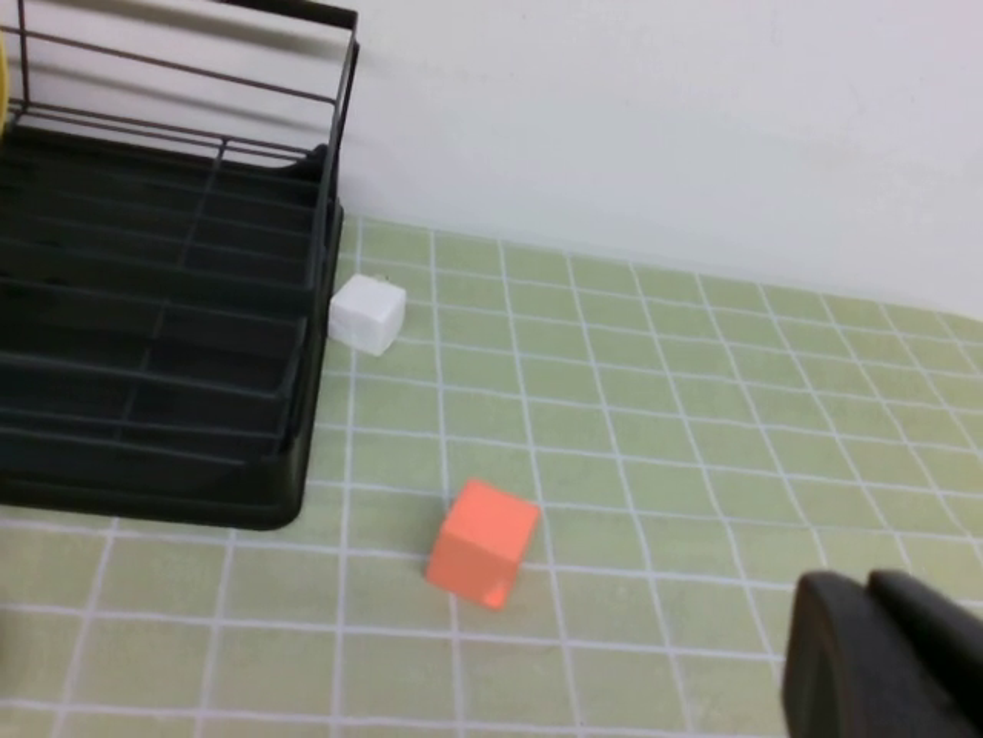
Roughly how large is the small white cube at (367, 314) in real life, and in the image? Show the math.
Real size ≈ 4.6 cm
Edge pixels: (330, 302), (400, 325)
Apparent size = sqrt((400 - 330)^2 + (325 - 302)^2) = 74 px
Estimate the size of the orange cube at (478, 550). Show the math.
Real size ≈ 5.3 cm
Edge pixels: (460, 595), (503, 492)
Apparent size = sqrt((503 - 460)^2 + (595 - 492)^2) = 112 px
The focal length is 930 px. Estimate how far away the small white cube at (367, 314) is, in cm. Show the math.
Distance = focal length * real size / apparent size = 930 * 4.6 / 74 = 57.8 cm
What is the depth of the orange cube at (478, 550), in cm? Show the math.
Distance = focal length * real size / apparent size = 930 * 5.3 / 112 = 44.0 cm
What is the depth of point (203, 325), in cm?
52.6
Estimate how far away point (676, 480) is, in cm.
55.9
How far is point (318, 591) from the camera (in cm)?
43.1
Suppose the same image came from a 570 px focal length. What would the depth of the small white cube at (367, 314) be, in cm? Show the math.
Distance = focal length * real size / apparent size = 570 * 4.6 / 74 = 35.4 cm
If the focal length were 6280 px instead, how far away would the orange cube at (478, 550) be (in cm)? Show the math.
Distance = focal length * real size / apparent size = 6280 * 5.3 / 112 = 297.2 cm
